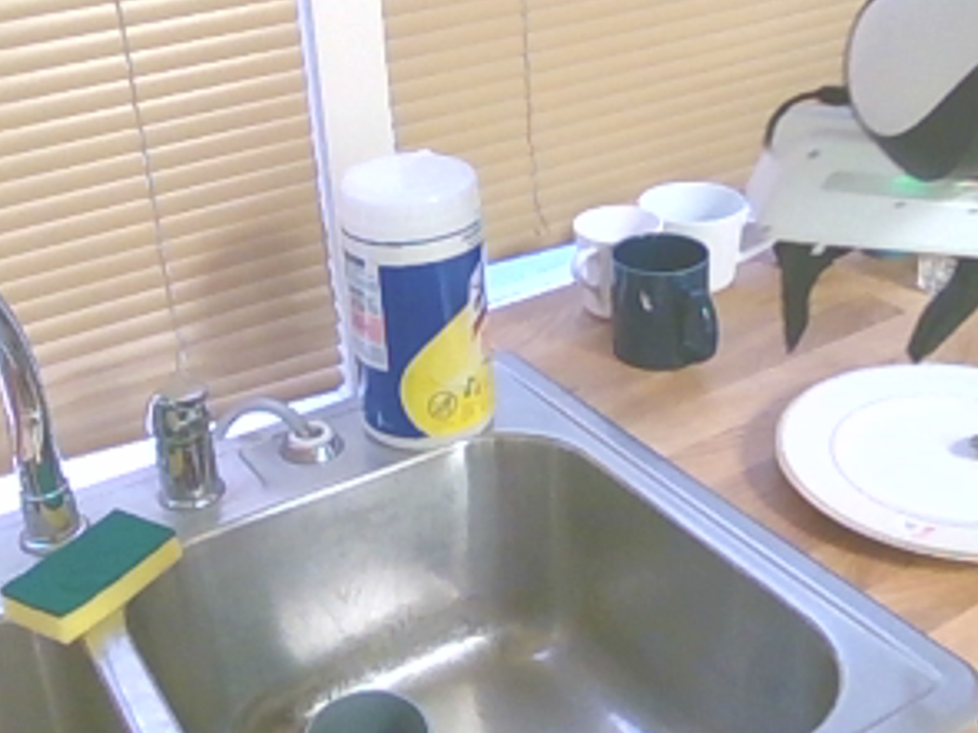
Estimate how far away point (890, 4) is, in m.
0.568
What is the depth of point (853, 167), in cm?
72.2
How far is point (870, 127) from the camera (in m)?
0.582
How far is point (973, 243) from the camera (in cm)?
75.8
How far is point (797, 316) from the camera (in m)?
0.803
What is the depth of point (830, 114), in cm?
71.6
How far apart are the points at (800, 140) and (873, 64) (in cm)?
14.3
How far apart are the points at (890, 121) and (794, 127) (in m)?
0.155
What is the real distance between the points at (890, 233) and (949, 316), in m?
0.090
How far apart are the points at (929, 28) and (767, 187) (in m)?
0.199
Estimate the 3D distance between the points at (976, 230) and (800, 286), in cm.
10.5
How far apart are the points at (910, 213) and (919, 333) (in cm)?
12.2
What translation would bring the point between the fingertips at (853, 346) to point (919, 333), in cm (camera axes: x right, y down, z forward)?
4.2, -0.9, -0.3
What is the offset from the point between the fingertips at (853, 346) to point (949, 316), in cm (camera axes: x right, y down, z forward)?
5.0, -2.1, -3.1
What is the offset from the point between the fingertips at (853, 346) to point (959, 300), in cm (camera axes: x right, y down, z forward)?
5.3, -3.1, -4.0
